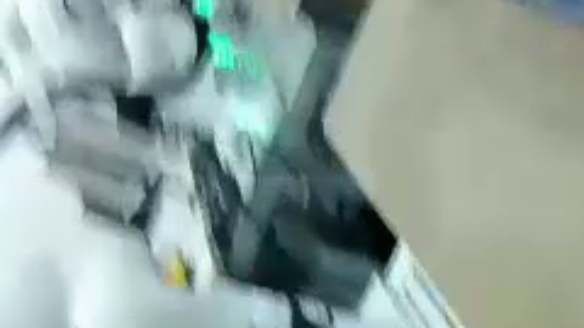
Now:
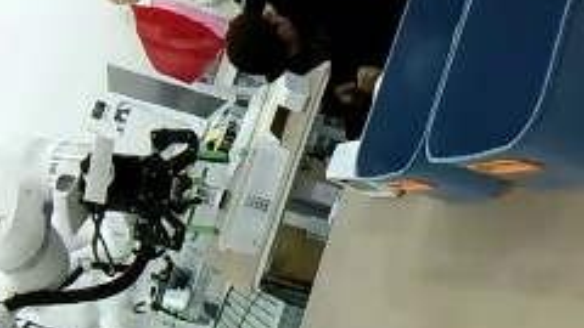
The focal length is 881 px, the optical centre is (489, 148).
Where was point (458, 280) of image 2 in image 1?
[534, 110]
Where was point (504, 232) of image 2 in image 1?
out of view
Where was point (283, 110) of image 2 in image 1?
out of view
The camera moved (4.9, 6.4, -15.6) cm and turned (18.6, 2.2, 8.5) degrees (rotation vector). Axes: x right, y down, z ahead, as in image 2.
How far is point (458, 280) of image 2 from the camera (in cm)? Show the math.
Match in image 1: (534, 110)
Lens distortion: small
Without the rotation = (534, 110) rotated by (-18.6, -2.2, -8.5) degrees = (517, 398)
Parallax in y = 398 - 280 = 118 px
Pixels from centre = 398 - 148 = 250 px
Depth = (focal length × move down - pixels from centre × move ahead) / parallax = (881 × 6.4 - 250 × (-15.6)) / 118 = (5638.4 - (-3900)) / 118 = 9538.4 / 118 = 80.8 cm
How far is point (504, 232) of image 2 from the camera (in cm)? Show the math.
Match in image 1: out of view, so can't triangulate
Depth ≈ 76.0 cm
